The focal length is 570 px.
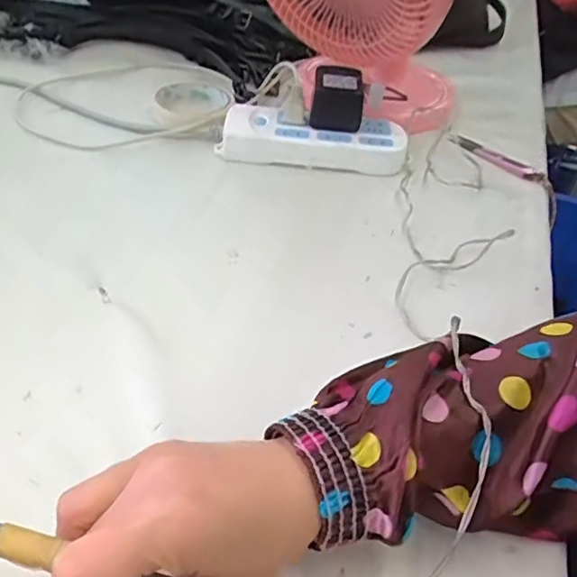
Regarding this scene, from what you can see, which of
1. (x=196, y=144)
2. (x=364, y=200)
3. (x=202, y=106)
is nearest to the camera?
(x=364, y=200)

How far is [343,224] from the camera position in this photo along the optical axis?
51.5 cm

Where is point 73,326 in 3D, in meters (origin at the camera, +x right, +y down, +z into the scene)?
(-0.146, 0.026, 0.387)

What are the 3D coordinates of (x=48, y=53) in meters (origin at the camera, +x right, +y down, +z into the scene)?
(-0.288, -0.281, 0.683)

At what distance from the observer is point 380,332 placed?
406 mm

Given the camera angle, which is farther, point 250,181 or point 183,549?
point 250,181

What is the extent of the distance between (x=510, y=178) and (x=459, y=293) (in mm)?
191

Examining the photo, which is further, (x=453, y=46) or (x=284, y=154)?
(x=453, y=46)

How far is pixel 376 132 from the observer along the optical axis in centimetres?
58.7

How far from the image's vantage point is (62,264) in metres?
0.441

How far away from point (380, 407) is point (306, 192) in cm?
30.3

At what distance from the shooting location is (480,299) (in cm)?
45.3

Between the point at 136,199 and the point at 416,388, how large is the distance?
329 millimetres

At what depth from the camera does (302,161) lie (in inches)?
22.19

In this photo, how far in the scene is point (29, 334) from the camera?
38.4 cm

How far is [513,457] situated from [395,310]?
16.0 centimetres

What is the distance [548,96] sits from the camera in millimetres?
1183

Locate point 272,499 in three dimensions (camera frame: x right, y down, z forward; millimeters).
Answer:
(-7, 87, 237)

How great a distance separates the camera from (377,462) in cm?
25.6

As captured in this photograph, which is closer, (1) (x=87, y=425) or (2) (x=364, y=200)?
(1) (x=87, y=425)

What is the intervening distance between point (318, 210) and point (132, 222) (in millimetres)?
165

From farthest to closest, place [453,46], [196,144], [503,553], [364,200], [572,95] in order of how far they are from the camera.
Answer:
[572,95] > [453,46] > [196,144] > [364,200] > [503,553]

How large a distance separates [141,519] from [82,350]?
0.184 meters
